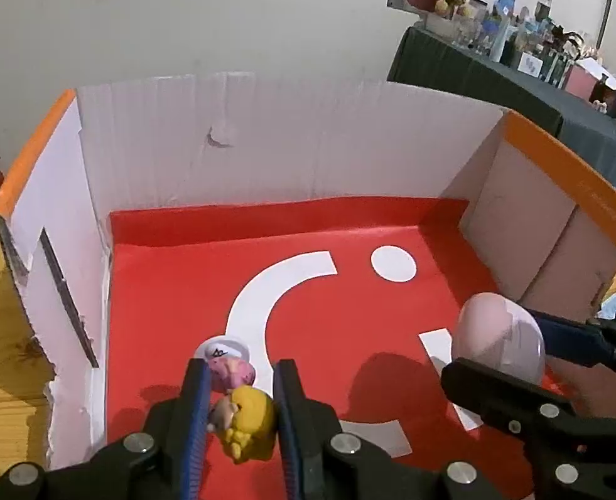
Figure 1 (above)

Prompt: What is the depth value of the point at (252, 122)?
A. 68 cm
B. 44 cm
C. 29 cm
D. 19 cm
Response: D

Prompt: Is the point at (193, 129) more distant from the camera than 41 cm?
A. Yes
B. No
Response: B

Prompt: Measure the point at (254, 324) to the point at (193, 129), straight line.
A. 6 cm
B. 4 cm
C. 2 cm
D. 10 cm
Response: D

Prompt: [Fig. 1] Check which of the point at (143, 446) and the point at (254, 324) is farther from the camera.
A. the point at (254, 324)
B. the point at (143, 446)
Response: A

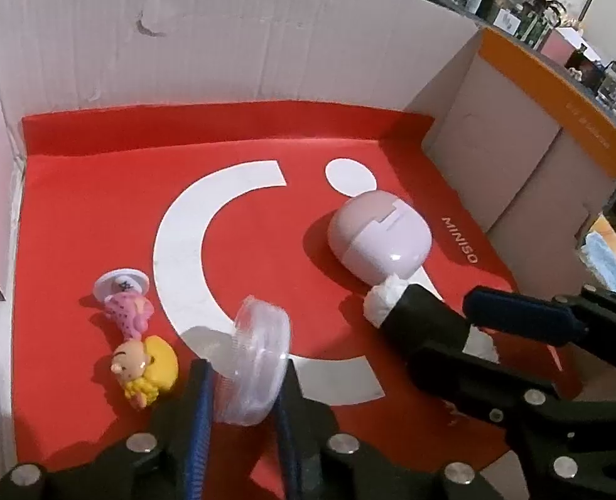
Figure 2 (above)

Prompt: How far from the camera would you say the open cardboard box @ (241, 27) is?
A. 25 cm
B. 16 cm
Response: B

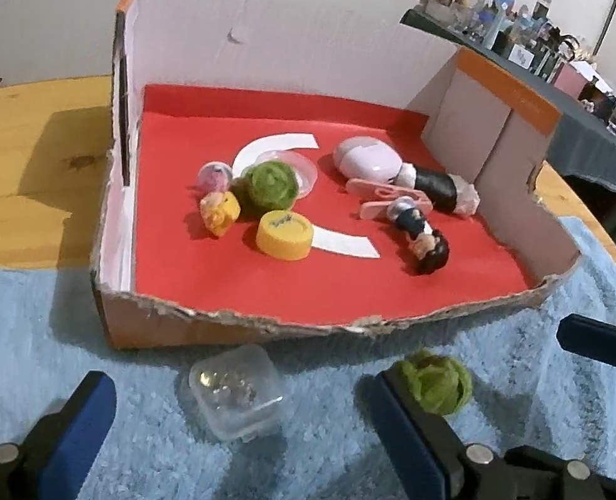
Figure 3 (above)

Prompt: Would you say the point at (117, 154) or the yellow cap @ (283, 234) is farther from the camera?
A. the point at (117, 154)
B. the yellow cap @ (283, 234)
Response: B

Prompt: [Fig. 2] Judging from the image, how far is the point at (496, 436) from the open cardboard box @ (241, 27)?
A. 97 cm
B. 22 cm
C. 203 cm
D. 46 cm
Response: B

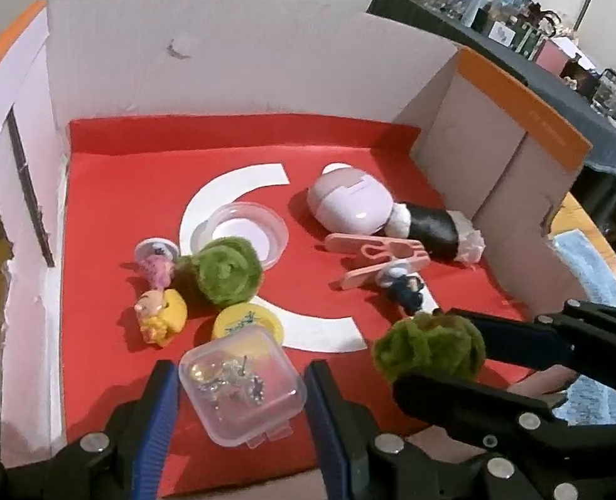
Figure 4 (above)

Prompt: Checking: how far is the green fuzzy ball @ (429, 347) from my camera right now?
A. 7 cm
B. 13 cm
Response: B

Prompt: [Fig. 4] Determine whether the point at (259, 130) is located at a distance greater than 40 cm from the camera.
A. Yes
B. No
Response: B

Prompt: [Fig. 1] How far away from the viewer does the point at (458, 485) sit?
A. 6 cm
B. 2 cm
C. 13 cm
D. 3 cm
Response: A

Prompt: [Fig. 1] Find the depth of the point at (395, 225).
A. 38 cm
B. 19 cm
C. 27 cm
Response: C

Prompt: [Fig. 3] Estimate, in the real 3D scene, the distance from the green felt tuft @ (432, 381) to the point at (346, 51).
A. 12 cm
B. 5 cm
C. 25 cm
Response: C

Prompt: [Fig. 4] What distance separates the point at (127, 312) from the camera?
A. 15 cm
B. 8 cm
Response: A

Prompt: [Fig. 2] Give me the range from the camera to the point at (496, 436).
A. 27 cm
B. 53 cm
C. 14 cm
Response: C

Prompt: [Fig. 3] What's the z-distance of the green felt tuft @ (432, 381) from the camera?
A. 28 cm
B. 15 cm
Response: B

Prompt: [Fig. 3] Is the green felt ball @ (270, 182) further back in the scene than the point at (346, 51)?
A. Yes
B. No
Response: B

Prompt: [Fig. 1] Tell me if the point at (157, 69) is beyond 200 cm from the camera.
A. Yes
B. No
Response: B

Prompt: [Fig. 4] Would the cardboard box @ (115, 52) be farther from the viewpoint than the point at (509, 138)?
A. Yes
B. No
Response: B

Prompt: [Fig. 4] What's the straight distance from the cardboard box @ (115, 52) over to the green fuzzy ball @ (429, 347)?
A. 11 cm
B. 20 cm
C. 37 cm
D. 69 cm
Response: B

